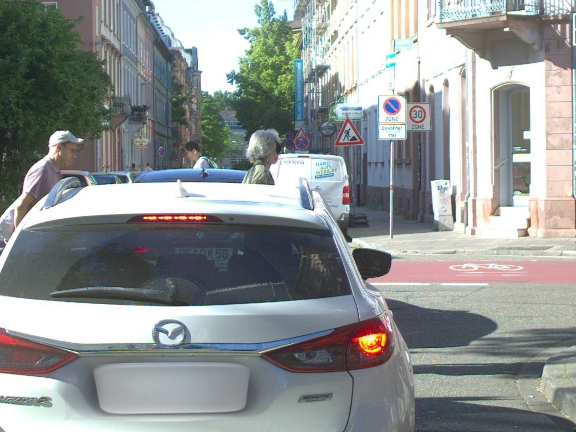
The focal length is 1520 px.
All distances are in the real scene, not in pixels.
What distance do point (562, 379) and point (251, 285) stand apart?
5.61m

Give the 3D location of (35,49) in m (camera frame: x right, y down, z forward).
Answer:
(-7.04, -4.62, 42.33)

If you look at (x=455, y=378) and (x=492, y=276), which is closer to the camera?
(x=455, y=378)

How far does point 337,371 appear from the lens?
17.0ft

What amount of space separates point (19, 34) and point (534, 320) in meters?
30.3

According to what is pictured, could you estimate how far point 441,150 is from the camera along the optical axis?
3913 centimetres

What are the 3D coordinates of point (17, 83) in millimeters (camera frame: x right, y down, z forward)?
(-7474, -3641, 41898)

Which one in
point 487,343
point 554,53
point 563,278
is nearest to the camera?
point 487,343

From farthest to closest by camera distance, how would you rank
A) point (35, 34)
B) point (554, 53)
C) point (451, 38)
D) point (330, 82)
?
point (330, 82), point (35, 34), point (451, 38), point (554, 53)

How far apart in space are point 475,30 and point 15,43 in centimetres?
1692

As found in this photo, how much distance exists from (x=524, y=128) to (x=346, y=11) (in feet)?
156

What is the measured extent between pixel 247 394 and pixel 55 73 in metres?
39.1

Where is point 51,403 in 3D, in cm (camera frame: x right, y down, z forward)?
(-80, 63, 515)

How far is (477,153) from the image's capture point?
3337 cm

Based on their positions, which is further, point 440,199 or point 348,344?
point 440,199

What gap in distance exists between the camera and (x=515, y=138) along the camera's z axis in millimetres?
30606

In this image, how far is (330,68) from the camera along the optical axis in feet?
241

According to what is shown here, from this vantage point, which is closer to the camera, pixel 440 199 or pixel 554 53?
pixel 554 53

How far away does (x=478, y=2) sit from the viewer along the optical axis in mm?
32193

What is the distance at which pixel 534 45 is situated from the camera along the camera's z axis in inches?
1171

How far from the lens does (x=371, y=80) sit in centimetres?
6269

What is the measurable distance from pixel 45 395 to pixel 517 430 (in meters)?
4.54

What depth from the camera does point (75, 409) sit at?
16.9 feet
